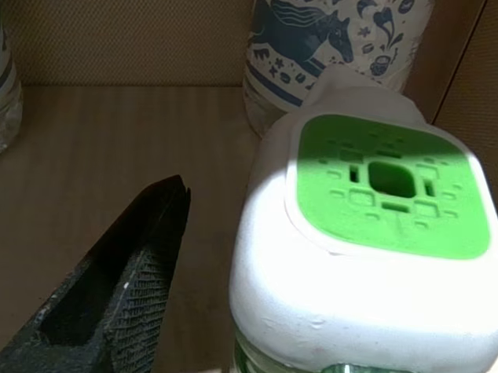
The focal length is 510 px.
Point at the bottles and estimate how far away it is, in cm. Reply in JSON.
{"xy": [326, 22], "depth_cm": 17.1}
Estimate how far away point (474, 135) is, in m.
0.222
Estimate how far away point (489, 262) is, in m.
0.083
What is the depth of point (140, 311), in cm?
8.6
